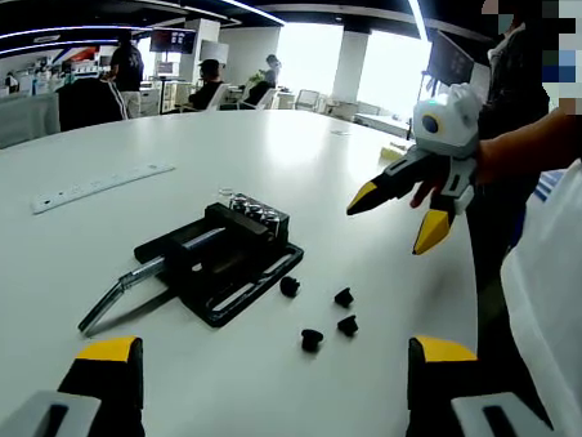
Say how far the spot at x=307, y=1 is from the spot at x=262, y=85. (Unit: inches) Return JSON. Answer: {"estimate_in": 90.3}
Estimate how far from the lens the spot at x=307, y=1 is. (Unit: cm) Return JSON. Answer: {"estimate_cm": 385.6}
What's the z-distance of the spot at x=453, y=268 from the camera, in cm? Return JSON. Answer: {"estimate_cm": 35.7}
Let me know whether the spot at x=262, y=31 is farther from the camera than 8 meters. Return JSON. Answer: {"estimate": false}
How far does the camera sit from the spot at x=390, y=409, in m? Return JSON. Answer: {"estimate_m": 0.166}
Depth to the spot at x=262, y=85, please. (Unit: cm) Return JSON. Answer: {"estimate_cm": 346.0}
